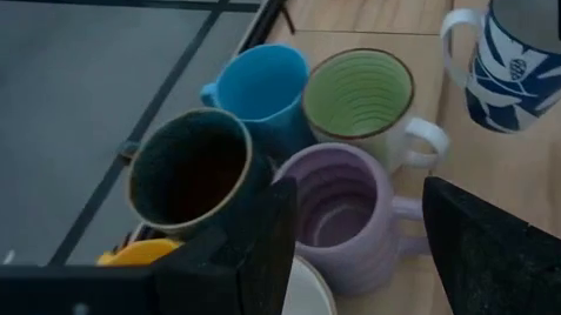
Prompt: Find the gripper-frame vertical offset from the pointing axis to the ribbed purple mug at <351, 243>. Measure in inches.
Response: 3.3 inches down

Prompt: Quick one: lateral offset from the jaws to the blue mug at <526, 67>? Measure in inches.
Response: 5.0 inches right

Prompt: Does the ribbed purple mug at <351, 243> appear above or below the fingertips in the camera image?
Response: below

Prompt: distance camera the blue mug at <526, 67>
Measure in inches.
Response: 10.5 inches

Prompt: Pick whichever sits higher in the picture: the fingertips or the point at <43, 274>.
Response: the fingertips

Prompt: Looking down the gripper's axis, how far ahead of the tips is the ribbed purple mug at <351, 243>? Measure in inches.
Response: 3.7 inches

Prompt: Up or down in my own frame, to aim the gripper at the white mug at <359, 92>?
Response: down

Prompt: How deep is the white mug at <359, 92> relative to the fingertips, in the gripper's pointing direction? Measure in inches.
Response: 8.8 inches

